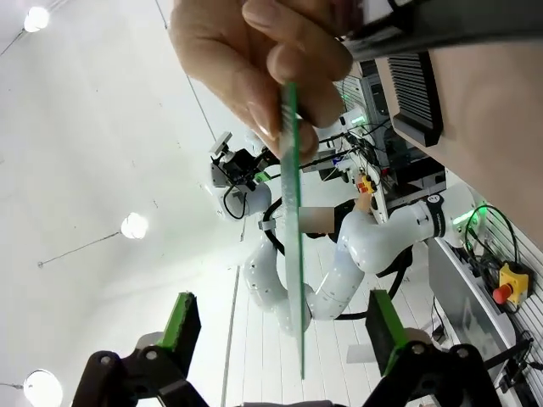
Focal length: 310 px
The distance between the lens and the spot at (26, 219) is 348cm.
The distance from the camera to the spot at (126, 79) is 417cm.
Along the optical axis, the spot at (200, 175) lies beyond the spot at (233, 197) by 426cm.
Of the spot at (350, 257) and the spot at (124, 238), the shallower in depth is the spot at (350, 257).
distance from the spot at (350, 257) to the spot at (26, 219) is roughly 468cm
As far as I can tell, the spot at (55, 121) is 427cm from the camera.
